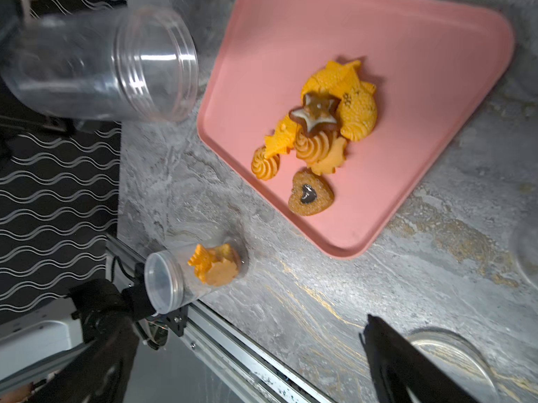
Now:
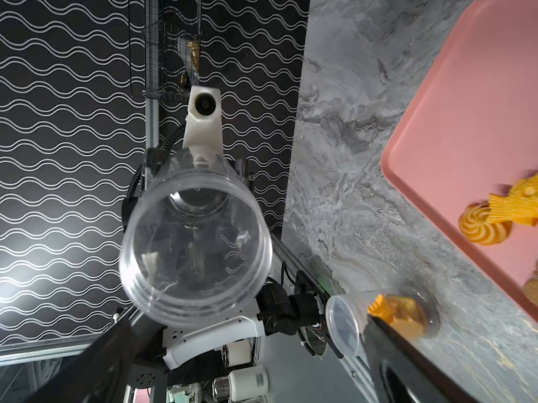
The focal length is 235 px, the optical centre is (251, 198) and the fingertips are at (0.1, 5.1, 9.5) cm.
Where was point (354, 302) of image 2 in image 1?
[173, 256]
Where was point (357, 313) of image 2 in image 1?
[175, 267]
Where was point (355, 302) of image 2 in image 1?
[174, 256]
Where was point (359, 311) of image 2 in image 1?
[177, 265]
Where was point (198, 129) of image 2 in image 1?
out of view
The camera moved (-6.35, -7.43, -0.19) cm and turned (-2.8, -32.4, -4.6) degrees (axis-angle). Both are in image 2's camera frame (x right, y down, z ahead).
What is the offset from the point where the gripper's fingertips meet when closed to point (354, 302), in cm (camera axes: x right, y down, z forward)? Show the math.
In image 1: (173, 256)
Lens distortion: small
Corrected for the turn = (173, 256) rotated by (2.8, 32.4, 4.6) degrees = (306, 241)
Shift in y = 241 - 302 = -61 px
Pixels from centre = 241 - 198 = 43 px
Depth = (focal length * move down - pixels from centre * move ahead) / shift = (235 * (-7.43) - 43 * (-0.19)) / (-61) = (-1746.05 - (-8.17)) / (-61) = -1737.88 / (-61) = 28.5 cm
Right of the camera ≈ 12.5 cm
Down from the camera ≈ 11.7 cm
Offset = (right, down, depth) - fingertips = (12.5, 11.7, 28.5) - (0.1, 5.1, 9.5) = (12.4, 6.6, 19.0) cm
Would the fingertips close on that exact spot? no
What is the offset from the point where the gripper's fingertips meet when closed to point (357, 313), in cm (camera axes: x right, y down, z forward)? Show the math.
In image 1: (175, 267)
Lens distortion: small
Corrected for the turn = (175, 267) rotated by (2.8, 32.4, 4.6) degrees = (307, 252)
Shift in y = 252 - 313 = -61 px
Pixels from centre = 252 - 198 = 54 px
Depth = (focal length * move down - pixels from centre * move ahead) / shift = (235 * (-7.43) - 54 * (-0.19)) / (-61) = (-1746.05 - (-10.26)) / (-61) = -1735.79 / (-61) = 28.5 cm
Right of the camera ≈ 12.8 cm
Down from the camera ≈ 13.1 cm
Offset = (right, down, depth) - fingertips = (12.8, 13.1, 28.5) - (0.1, 5.1, 9.5) = (12.7, 8.0, 19.0) cm
Would the fingertips close on that exact spot? no
